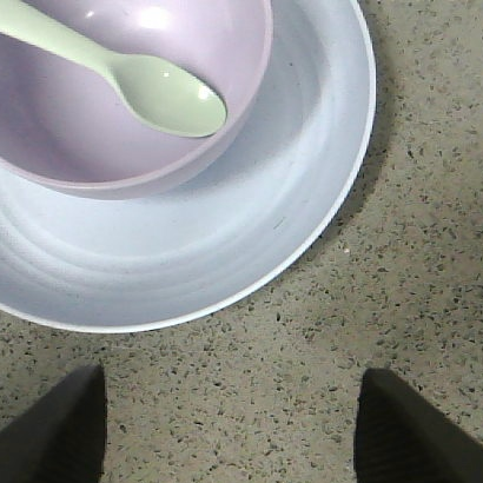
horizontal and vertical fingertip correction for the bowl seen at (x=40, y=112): left 0.087 m and up 0.039 m
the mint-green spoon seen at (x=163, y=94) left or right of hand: left
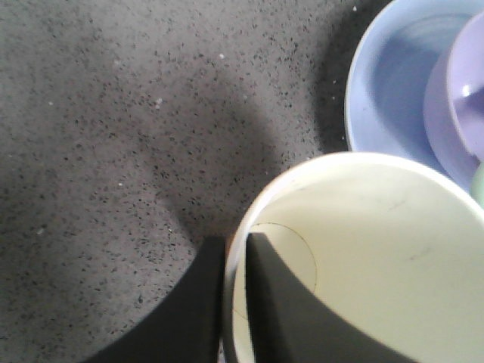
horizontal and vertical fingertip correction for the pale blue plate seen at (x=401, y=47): right 0.120 m and up 0.053 m
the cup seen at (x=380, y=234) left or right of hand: right
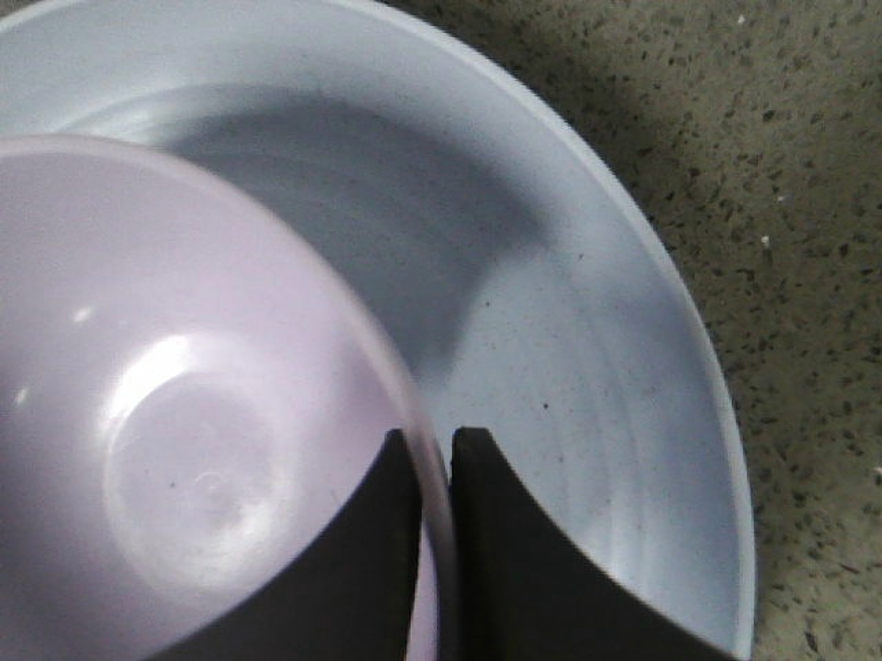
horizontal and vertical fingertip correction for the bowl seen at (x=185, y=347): left 0.058 m and up 0.007 m
